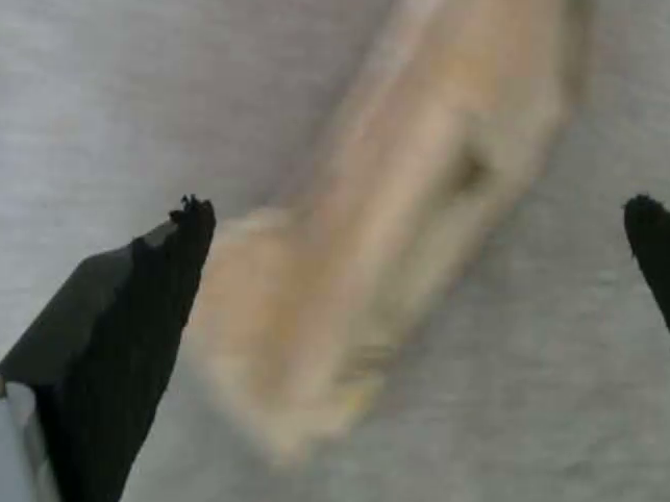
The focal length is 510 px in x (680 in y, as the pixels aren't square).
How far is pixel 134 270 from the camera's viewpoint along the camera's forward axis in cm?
9.4

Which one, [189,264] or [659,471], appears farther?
[659,471]

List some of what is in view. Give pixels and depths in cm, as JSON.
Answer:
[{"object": "scrap", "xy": [422, 187], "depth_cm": 14.5}]

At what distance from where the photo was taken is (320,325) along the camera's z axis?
0.165 m

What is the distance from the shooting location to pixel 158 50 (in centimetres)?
22.3

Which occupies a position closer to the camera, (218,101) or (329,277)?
(329,277)

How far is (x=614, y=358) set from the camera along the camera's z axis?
18.9 cm

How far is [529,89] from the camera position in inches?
5.56

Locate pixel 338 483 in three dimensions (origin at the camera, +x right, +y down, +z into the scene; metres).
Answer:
(0.002, 0.073, 0.216)

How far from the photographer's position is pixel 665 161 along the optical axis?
0.595ft

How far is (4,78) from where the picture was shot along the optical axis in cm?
23.9

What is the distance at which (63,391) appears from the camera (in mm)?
75

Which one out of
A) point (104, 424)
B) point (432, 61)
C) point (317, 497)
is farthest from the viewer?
point (317, 497)

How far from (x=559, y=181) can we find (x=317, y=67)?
0.337ft

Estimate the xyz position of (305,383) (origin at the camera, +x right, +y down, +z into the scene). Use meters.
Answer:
(-0.009, 0.033, 0.171)

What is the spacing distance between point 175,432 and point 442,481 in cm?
11.5

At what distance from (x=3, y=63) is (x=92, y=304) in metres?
0.200
